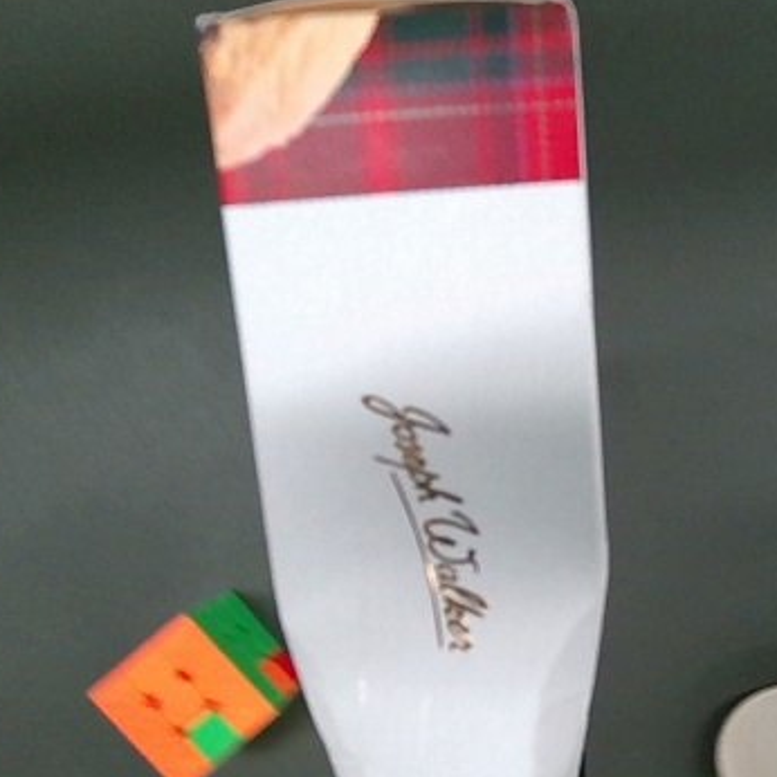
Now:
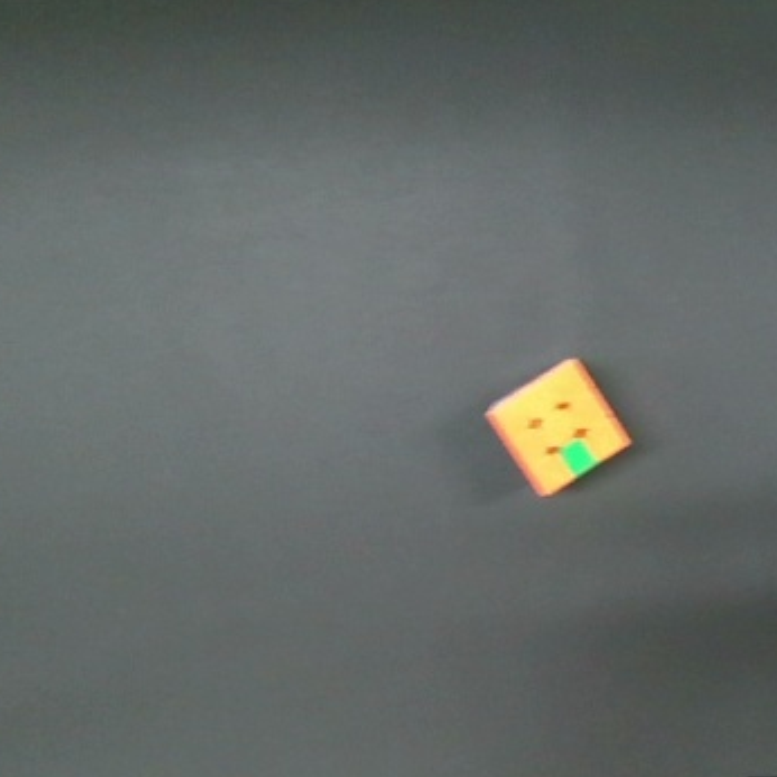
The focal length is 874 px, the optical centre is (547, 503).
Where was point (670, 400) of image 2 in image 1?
hidden
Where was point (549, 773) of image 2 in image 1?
out of view
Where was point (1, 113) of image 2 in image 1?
out of view
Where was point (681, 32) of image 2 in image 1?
hidden
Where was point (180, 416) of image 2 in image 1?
out of view
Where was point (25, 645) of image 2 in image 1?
out of view
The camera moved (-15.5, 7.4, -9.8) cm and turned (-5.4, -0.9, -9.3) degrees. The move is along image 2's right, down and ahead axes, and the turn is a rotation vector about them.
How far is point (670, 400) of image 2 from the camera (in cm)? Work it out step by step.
Same point in image 1: hidden, so can't triangulate
Estimated depth ≈ 52.3 cm
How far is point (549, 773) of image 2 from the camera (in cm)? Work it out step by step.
Same point in image 1: out of view, so can't triangulate
Estimated depth ≈ 56.9 cm
